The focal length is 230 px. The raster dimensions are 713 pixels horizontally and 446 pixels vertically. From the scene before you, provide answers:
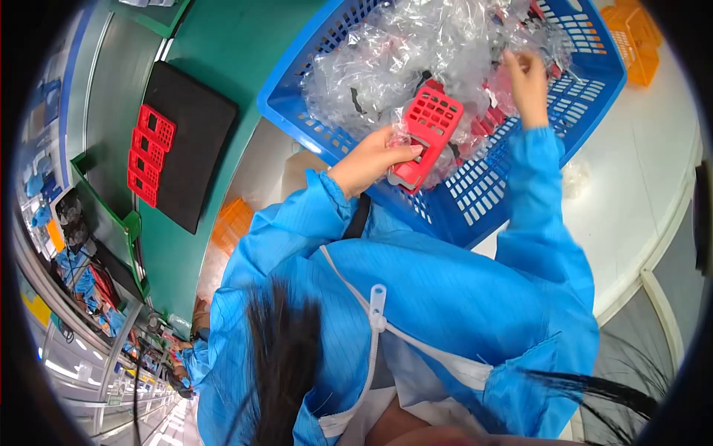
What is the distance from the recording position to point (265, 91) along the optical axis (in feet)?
0.940

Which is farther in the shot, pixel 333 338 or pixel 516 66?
pixel 516 66

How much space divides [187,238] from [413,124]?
627 mm

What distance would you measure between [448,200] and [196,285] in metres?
0.909

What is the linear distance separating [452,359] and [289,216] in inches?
8.91

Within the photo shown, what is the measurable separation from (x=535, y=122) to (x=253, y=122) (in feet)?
1.499

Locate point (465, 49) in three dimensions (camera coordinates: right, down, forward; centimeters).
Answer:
(21.3, -35.1, 34.5)

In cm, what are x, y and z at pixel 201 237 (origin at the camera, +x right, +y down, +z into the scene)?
(-44.5, 5.4, 51.2)

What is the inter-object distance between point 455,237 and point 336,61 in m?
0.424

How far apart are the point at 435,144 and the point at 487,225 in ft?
0.756

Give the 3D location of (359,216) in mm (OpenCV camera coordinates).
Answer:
(-6, -2, 380)

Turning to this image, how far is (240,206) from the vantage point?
48.53 inches

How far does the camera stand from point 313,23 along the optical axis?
0.753 feet

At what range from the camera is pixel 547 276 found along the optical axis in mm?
166

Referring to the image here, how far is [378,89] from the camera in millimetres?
393

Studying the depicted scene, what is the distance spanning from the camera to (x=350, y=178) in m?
0.271

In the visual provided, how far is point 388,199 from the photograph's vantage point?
0.413m

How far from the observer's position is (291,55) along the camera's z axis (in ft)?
0.839

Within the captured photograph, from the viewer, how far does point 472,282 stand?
0.170 meters
